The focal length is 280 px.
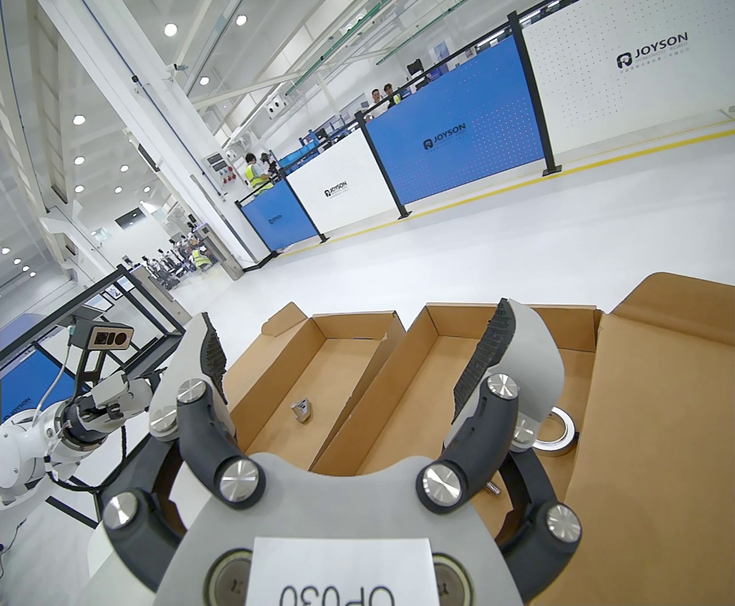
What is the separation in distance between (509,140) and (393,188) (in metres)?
1.202

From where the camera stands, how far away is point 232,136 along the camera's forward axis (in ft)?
18.171

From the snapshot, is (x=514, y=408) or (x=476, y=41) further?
(x=476, y=41)

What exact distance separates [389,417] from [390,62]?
4931 millimetres

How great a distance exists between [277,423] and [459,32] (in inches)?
185.67

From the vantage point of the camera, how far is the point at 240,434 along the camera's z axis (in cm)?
46.9

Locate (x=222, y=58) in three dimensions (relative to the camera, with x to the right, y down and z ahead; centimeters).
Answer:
(-202.7, -406.4, 438.7)

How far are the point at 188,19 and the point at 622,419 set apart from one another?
5838mm

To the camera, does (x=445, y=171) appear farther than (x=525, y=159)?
Yes

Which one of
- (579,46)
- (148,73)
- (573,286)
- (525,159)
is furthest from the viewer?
(148,73)

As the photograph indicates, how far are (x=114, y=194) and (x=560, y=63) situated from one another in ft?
21.944

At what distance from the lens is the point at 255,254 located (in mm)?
4405

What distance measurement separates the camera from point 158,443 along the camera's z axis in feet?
0.252

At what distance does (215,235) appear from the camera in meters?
4.407

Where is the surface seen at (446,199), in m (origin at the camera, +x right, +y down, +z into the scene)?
(1.032, -1.049, 2.801)

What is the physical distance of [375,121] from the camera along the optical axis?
8.720 ft

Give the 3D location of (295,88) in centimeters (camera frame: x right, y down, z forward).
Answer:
(-90.4, -386.9, 486.0)

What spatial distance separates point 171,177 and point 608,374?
487.6cm

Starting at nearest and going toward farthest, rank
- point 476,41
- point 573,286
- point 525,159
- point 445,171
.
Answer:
point 573,286 < point 476,41 < point 525,159 < point 445,171

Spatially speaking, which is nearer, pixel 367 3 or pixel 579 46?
pixel 579 46

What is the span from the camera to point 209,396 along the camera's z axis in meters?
0.079

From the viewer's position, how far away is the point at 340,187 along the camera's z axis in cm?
331.7

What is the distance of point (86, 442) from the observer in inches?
12.97
